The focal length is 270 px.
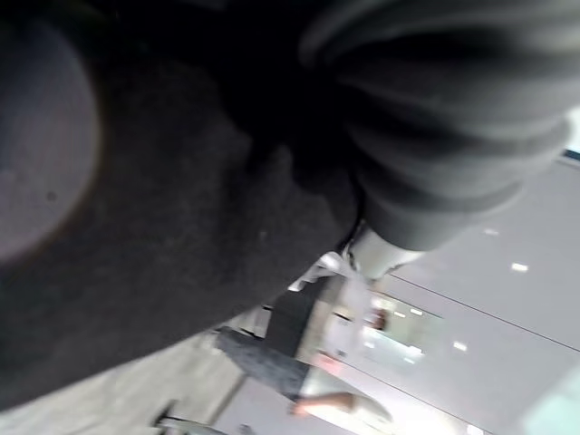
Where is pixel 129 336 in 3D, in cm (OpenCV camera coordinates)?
(-4.3, 2.8, 7.1)

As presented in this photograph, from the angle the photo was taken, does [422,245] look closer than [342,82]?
No

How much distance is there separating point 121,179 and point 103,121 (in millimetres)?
13

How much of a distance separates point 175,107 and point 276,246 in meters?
0.047

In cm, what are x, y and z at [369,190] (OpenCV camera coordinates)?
(2.1, -1.0, 8.0)

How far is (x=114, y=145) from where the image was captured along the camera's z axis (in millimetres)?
65

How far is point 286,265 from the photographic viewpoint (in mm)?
91

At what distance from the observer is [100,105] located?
63mm

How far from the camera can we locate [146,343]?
74mm

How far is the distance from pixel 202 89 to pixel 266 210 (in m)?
0.036

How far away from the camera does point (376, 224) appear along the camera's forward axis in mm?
91

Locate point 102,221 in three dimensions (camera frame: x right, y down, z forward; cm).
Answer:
(-4.6, -0.1, 6.5)

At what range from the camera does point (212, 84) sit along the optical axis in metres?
0.072

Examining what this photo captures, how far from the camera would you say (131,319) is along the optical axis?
0.070 m

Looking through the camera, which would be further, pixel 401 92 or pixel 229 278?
pixel 229 278

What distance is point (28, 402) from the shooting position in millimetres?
64

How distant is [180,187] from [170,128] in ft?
0.048

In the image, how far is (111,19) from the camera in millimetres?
65

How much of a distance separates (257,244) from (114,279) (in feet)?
0.120
